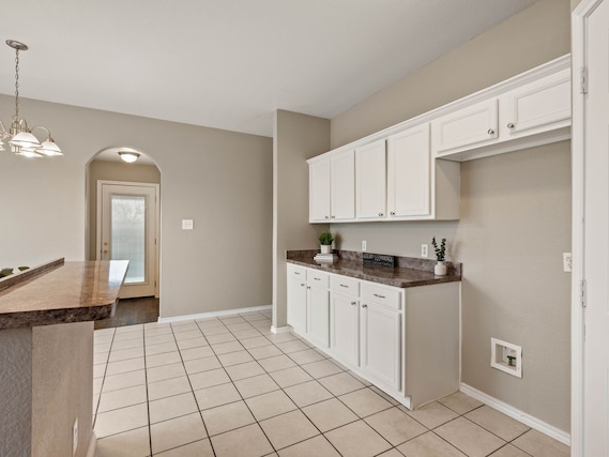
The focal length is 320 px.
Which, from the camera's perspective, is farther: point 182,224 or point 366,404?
point 182,224

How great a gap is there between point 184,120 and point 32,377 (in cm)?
411

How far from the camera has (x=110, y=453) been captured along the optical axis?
6.09ft

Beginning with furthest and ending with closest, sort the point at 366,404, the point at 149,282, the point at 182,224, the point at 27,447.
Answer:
the point at 149,282
the point at 182,224
the point at 366,404
the point at 27,447

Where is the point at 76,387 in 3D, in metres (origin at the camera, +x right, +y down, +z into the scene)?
(-1.05, 0.74, 1.50)

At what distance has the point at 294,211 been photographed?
4076 mm

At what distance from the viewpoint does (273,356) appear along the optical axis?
3.23 metres

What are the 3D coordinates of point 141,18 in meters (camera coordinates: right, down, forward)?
(-1.15, -1.49, 2.28)

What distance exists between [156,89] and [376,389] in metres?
3.63

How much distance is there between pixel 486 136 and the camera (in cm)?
206

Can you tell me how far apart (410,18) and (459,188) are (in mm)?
1300

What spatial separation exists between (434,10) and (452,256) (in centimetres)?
181

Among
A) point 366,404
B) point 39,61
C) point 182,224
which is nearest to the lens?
point 366,404

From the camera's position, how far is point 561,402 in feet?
6.21

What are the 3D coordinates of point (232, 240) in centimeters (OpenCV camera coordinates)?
(-108, 18, 484)

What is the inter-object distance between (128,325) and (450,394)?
3.94 meters

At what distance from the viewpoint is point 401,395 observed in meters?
2.30

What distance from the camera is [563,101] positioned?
1.68m

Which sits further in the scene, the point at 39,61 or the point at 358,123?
the point at 358,123

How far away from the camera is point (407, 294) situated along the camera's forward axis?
226 centimetres

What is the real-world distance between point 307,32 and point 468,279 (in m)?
2.28

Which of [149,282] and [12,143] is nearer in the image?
[12,143]

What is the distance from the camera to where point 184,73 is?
3.09m
